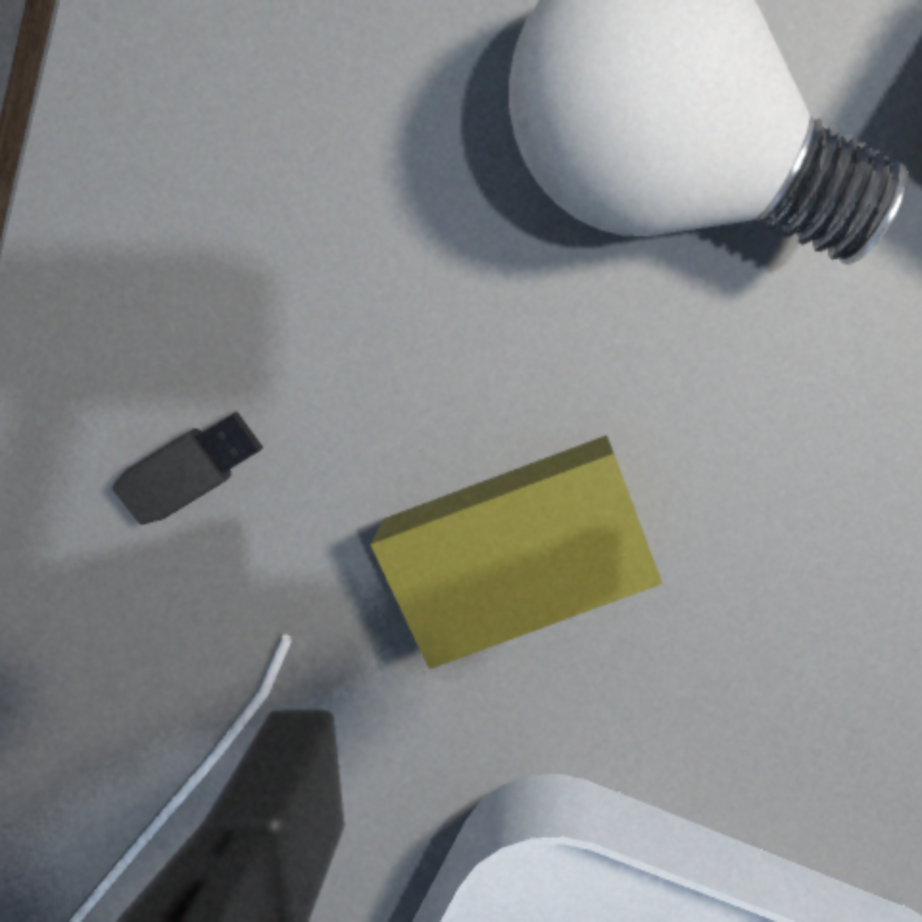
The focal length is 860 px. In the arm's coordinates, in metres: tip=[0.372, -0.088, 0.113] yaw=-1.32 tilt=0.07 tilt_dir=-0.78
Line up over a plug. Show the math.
Plug: at (185, 469)
Going straight down, the gripper lands at: (594, 496)
Offset right in the image ≈ -0.108 m
Offset up in the image ≈ 0.006 m
Image right, in the arm's axes = (cos(yaw), sin(yaw)) = (cos(-1.32), sin(-1.32)) = (0.248, -0.969)
Image up, in the arm's axes = (-sin(yaw), cos(yaw)) = (0.969, 0.248)
Move = offset right × image right + offset up × image up = -0.108 × (0.248, -0.969) + 0.006 × (0.969, 0.248) = (-0.021, 0.106) m
Target = tip + move = (0.372, -0.088) + (-0.021, 0.106) = (0.351, 0.018) m
Distance to move = √((-0.021)² + 0.106²) = 0.108 m
Lined up before moving (within 0.02 m)? 0.108 ≥ 0.02, so no
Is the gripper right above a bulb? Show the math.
Bulb: at (688, 127)
Going straight down, the gripper lands at: (594, 496)
Offset right in the image ≈ 0.016 m
Offset up in the image ≈ 0.085 m
Image right, in the arm's axes = (cos(yaw), sin(yaw)) = (cos(-1.32), sin(-1.32)) = (0.248, -0.969)
Image up, in the arm's axes = (-sin(yaw), cos(yaw)) = (0.969, 0.248)
Move = offset right × image right + offset up × image up = 0.016 × (0.248, -0.969) + 0.085 × (0.969, 0.248) = (0.086, 0.006) m
Target = tip + move = (0.372, -0.088) + (0.086, 0.006) = (0.458, -0.082) m
Distance to move = √(0.086² + 0.006²) = 0.086 m
Lined up (within 0.02 m)? 0.086 ≥ 0.02, so no
